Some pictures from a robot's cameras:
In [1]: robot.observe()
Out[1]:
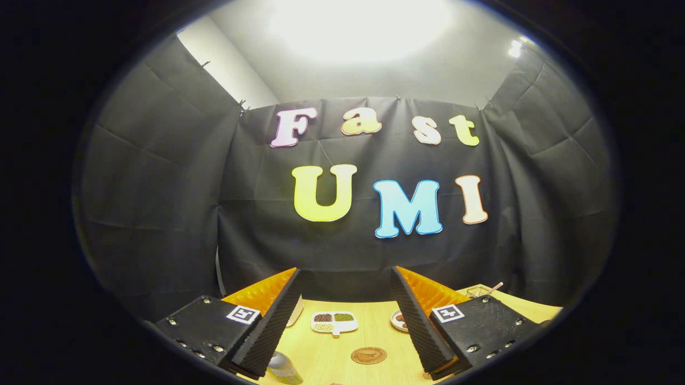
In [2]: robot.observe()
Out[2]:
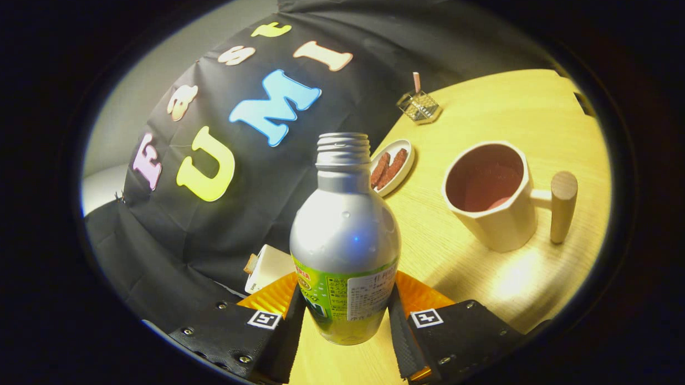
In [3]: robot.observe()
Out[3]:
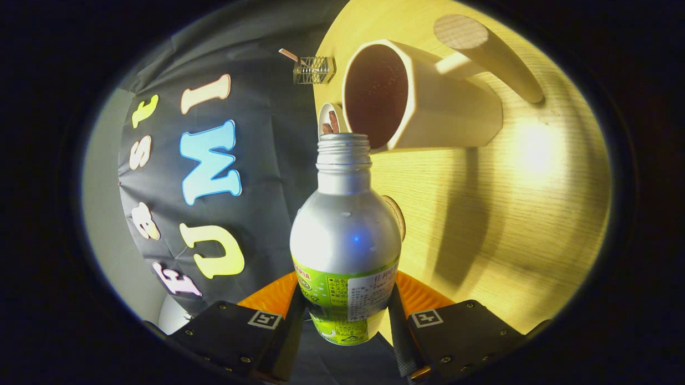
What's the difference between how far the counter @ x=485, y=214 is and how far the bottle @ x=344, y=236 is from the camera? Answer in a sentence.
Measured from the camera, the counter @ x=485, y=214 sits behind the bottle @ x=344, y=236 by 8.8 cm.
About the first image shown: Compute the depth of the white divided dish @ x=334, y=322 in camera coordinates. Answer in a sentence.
The white divided dish @ x=334, y=322 is at a depth of 47.9 cm.
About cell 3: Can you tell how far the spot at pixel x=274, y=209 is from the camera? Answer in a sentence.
The distance from the camera to the spot at pixel x=274, y=209 comes out to 70.0 cm.
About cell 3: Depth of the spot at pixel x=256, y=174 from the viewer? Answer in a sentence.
Looking through the camera, the spot at pixel x=256, y=174 is about 67.1 cm away.
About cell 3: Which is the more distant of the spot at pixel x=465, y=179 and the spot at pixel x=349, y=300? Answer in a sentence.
Measured from the camera, the farther of the spot at pixel x=465, y=179 and the spot at pixel x=349, y=300 is the spot at pixel x=465, y=179.
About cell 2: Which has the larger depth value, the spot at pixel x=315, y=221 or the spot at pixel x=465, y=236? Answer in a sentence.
In terms of distance to the camera, between the spot at pixel x=315, y=221 and the spot at pixel x=465, y=236 the larger belongs to the spot at pixel x=465, y=236.
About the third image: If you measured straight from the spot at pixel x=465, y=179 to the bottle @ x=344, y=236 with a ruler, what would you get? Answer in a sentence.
The segment joining the spot at pixel x=465, y=179 and the bottle @ x=344, y=236 has a length of 19.0 cm.
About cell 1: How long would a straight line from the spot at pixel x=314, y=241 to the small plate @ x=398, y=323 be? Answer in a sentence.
The spot at pixel x=314, y=241 and the small plate @ x=398, y=323 sit about 53.6 cm from each other.
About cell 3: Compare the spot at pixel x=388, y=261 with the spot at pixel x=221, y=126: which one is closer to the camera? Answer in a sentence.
Weighing the spot at pixel x=388, y=261 against the spot at pixel x=221, y=126 for camera distance, the nearer is the spot at pixel x=388, y=261.
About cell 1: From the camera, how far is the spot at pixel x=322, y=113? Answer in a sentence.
Measured from the camera, the spot at pixel x=322, y=113 is 104.8 cm away.
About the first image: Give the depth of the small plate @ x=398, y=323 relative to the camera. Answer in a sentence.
The camera depth at the small plate @ x=398, y=323 is 43.0 cm.
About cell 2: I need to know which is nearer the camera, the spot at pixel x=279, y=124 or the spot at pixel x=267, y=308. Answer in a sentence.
Of the spot at pixel x=267, y=308 and the spot at pixel x=279, y=124, the one nearer the lens is the spot at pixel x=267, y=308.
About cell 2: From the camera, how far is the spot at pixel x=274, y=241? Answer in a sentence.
Seen from the camera, the spot at pixel x=274, y=241 lies at a depth of 73.7 cm.
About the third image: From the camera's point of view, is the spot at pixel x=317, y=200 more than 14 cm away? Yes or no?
No
